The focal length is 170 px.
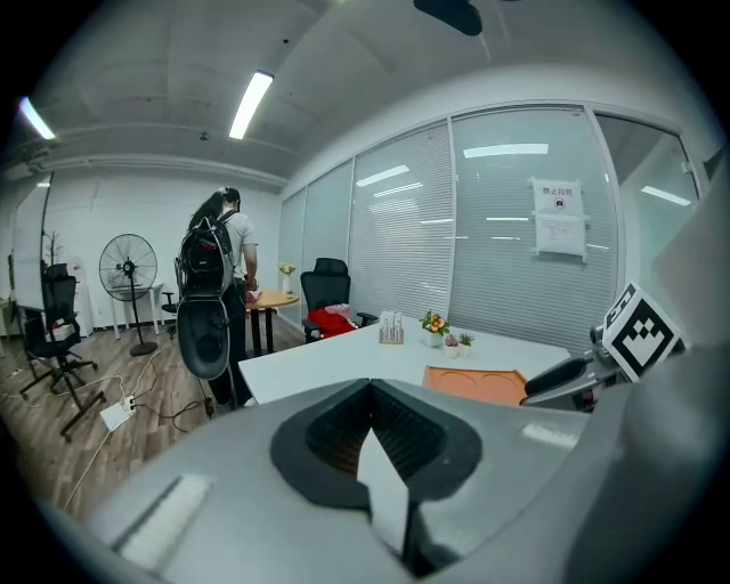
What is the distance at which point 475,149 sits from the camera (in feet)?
2.833

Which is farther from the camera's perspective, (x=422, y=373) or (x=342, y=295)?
(x=342, y=295)

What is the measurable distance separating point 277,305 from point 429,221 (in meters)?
1.341

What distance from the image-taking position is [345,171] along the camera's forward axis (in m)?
1.712

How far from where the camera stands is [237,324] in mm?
939

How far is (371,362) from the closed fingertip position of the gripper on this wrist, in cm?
45.8

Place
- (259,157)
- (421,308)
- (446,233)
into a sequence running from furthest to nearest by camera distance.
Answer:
(259,157) > (421,308) > (446,233)

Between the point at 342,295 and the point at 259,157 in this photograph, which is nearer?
the point at 342,295

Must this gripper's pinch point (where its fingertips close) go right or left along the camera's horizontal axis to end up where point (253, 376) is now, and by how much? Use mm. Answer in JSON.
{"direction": "left", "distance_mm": 316}

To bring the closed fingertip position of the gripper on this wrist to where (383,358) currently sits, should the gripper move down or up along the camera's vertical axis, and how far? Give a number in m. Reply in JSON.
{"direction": "down", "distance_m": 0.165}

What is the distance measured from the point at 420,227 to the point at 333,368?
3.774 ft

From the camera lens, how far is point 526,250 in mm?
780

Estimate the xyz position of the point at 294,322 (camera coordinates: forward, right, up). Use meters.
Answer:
(2.779, -1.246, -0.472)

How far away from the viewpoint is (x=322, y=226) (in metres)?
2.038

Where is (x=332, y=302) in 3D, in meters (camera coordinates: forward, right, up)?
(1.602, -0.336, -0.078)

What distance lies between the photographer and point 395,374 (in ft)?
1.550

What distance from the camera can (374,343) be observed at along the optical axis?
26.70 inches

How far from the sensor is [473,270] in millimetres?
1006

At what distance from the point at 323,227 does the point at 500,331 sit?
2.069 metres

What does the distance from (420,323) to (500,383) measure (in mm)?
660

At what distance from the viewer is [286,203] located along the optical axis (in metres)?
2.739

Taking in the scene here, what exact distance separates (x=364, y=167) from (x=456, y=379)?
1921 mm

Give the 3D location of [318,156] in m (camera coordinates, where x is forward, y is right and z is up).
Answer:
(2.008, -0.698, 1.959)

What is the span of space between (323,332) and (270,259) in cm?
243.0

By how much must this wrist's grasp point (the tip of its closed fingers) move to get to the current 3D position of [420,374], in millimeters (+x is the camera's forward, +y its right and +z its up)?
(364, 147, -185)

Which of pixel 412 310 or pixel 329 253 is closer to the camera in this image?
pixel 412 310

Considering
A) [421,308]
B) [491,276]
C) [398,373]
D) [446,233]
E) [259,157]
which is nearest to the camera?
[398,373]
